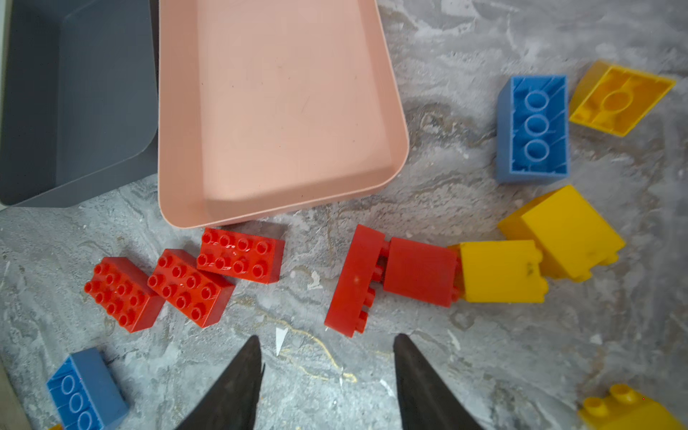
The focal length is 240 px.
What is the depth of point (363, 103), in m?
0.20
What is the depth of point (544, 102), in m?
0.15
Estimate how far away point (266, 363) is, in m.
0.08
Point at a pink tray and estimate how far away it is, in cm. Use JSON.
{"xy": [285, 133], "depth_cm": 21.2}
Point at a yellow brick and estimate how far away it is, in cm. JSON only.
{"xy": [579, 242], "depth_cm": 13.0}
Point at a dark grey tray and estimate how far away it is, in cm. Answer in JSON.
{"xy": [80, 102], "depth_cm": 28.2}
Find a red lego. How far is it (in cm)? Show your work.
Position in the image: (118, 288)
Opposite edges: (97, 265), (154, 321)
Span in the image = sqrt((154 - 97)**2 + (321 - 265)**2) = 80 px
True span ~ 6.8 cm
Distance = focal length * true span / span in the image = 240 * 6.8 / 80 = 20.4 cm
